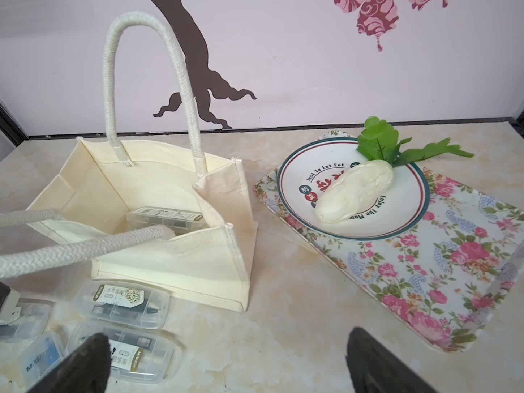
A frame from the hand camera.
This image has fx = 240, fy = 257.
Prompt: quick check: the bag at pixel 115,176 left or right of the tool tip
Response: left

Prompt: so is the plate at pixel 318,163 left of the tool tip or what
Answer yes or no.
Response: no

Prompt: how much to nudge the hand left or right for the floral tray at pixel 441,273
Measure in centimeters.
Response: right 24.5 cm

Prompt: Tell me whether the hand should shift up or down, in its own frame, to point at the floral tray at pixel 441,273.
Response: down

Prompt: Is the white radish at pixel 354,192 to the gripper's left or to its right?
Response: right

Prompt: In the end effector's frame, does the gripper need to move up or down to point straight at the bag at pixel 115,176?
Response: down

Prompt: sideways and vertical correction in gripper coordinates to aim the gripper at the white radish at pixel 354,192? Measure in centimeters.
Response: right 16.0 cm, down 3.5 cm

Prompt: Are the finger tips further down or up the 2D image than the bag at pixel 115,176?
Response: down

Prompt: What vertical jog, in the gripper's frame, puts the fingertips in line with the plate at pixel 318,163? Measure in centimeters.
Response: down 3.4 cm

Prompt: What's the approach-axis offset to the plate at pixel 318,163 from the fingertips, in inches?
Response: 13.4 in

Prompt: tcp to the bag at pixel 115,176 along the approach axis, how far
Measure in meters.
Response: 0.261 m

